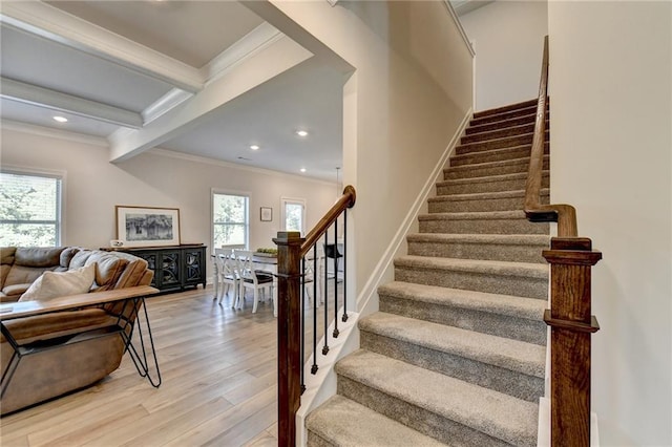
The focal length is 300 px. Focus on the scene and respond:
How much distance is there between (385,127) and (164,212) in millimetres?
4821

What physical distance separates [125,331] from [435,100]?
3509 mm

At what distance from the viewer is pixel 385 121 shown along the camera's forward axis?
2.20 m

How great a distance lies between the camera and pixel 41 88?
3051mm

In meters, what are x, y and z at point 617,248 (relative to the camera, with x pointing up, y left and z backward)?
(-0.10, -1.11, -1.17)

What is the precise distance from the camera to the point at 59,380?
6.77 feet

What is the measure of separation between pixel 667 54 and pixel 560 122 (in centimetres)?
38

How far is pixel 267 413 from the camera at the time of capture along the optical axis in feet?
6.20

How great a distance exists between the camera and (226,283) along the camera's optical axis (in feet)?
15.4

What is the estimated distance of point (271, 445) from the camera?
1.62 meters

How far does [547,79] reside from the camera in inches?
82.2

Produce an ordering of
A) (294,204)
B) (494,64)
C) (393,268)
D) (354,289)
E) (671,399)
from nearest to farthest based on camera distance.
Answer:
(671,399) → (354,289) → (393,268) → (494,64) → (294,204)

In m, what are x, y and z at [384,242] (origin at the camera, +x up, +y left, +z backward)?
(-0.14, -0.36, -2.21)

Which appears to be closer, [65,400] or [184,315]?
[65,400]

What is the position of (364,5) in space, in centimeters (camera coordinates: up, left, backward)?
(147, -20, -202)

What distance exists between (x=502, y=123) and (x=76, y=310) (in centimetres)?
460

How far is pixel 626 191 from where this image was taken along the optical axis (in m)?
1.17

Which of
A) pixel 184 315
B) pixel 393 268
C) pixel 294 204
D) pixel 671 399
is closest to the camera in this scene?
pixel 671 399

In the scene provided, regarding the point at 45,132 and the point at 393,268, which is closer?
the point at 393,268

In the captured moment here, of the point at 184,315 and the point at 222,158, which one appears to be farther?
the point at 222,158

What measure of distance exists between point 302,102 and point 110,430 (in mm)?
3157

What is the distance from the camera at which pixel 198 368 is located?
2.48 metres

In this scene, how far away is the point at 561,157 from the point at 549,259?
910 mm
